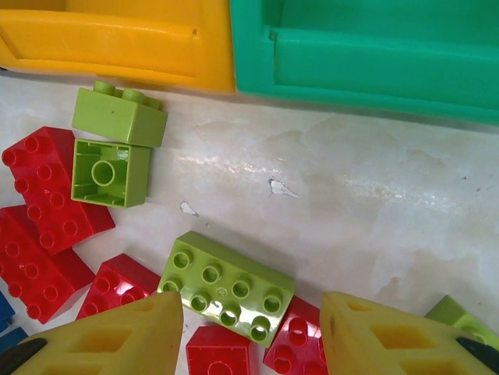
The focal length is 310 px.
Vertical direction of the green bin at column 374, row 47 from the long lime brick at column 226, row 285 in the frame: up
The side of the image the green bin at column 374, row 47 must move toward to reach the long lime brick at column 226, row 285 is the left.
